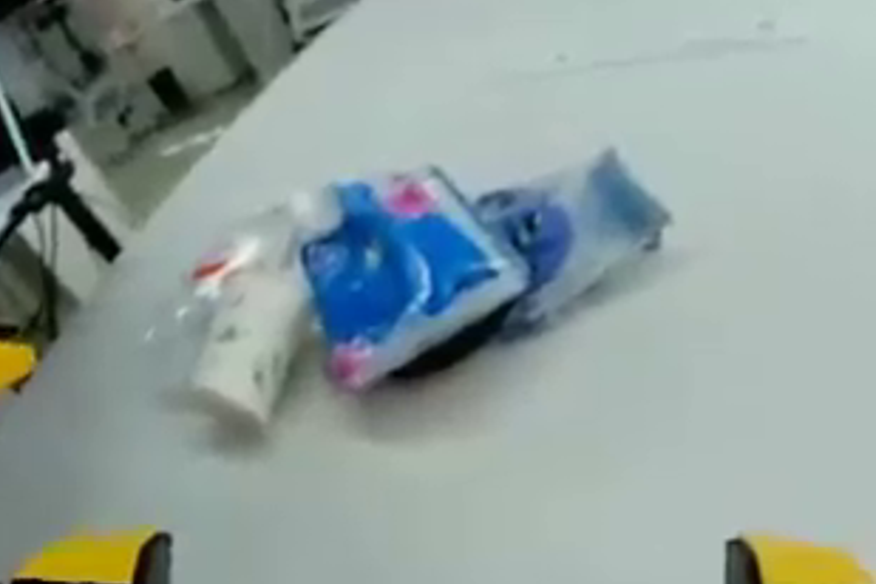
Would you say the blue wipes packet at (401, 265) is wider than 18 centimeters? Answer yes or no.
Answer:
No
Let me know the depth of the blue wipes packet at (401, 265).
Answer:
The camera is 0.314 meters from the blue wipes packet at (401, 265).
